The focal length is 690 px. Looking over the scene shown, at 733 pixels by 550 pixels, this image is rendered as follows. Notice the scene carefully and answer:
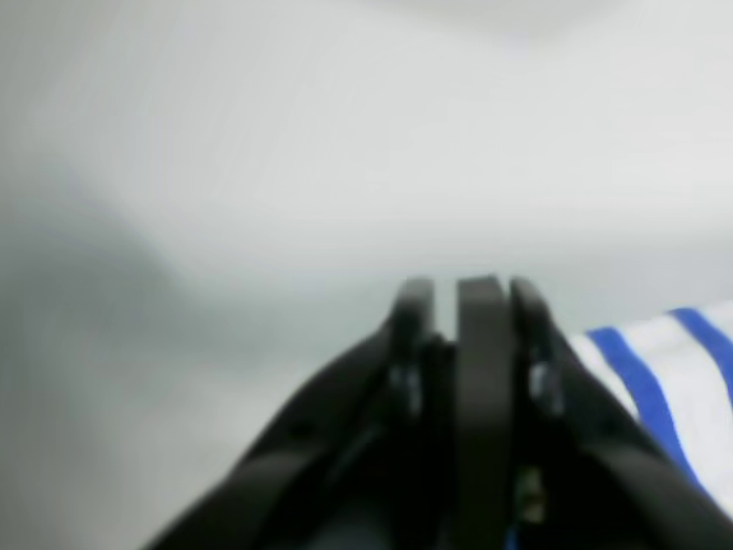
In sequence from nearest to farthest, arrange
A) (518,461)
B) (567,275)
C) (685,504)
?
1. (685,504)
2. (518,461)
3. (567,275)

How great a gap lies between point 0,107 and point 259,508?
27.6 cm

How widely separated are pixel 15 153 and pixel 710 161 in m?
0.26

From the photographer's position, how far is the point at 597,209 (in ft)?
0.79

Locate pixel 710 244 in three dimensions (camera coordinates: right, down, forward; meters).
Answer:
(0.119, -0.011, 0.228)

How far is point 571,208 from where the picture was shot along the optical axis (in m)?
0.24

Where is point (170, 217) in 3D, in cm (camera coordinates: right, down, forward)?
(-7.2, -2.1, 27.6)

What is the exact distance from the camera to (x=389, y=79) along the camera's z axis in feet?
0.88

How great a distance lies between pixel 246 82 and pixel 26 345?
0.13 metres

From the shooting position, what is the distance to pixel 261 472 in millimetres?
79

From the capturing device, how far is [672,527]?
6.3 cm

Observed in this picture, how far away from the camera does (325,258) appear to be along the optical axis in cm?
26.0

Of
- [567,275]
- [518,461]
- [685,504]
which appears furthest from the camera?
[567,275]

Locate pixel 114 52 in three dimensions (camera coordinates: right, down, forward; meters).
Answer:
(-0.096, -0.085, 0.295)

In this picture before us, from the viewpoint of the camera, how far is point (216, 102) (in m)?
0.28

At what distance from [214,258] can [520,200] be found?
0.12 m

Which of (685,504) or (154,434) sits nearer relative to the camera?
(685,504)

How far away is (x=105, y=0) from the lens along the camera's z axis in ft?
0.98

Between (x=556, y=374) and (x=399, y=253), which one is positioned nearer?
(x=556, y=374)

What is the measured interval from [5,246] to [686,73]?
26.3 cm

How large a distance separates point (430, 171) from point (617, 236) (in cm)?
7.2

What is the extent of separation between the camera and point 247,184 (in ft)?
0.89

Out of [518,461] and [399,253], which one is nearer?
[518,461]
